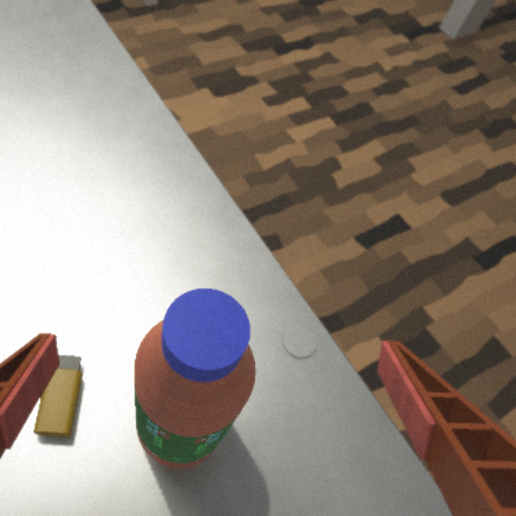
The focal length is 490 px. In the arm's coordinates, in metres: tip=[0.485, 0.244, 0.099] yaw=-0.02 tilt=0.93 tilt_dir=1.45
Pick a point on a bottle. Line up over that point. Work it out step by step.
Bottle: at (193, 377)
Spot straight below the gripper: (214, 364)
Gap right in the picture ≈ -0.005 m
Gap up in the picture ≈ -0.002 m
Picture right, in the arm's axes = (cos(yaw), sin(yaw)) = (cos(-0.02), sin(-0.02)) = (1.000, -0.020)
Picture up, in the arm's axes = (-sin(yaw), cos(yaw)) = (0.020, 1.000)
Move = gap right · picture right + gap up · picture up = -0.005 · (1.000, -0.020) + (-0.002) · (0.020, 1.000) = (-0.005, -0.002) m
New position = tip + move = (0.485, 0.244) + (-0.005, -0.002) = (0.480, 0.242) m
Length of the move = √((-0.005)² + (-0.002)²) = 0.005 m
Lined up before the move (within 0.02 m)? 0.005 < 0.02, so yes
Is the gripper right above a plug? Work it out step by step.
Plug: at (60, 400)
Spot straight below the gripper: (214, 364)
Gap right in the picture ≈ -0.068 m
Gap up in the picture ≈ 0.018 m (measured in the arm's xy plane; from this camera angle, the point appears below the landing spot)
Picture right, in the arm's axes = (cos(yaw), sin(yaw)) = (cos(-0.02), sin(-0.02)) = (1.000, -0.020)
Picture up, in the arm's axes = (-sin(yaw), cos(yaw)) = (0.020, 1.000)
Move = gap right · picture right + gap up · picture up = -0.068 · (1.000, -0.020) + 0.018 · (0.020, 1.000) = (-0.068, 0.019) m
New position = tip + move = (0.485, 0.244) + (-0.068, 0.019) = (0.417, 0.263) m
Length of the move = √((-0.068)² + 0.019²) = 0.071 m
Lined up (within 0.02 m)? 0.071 ≥ 0.02, so no
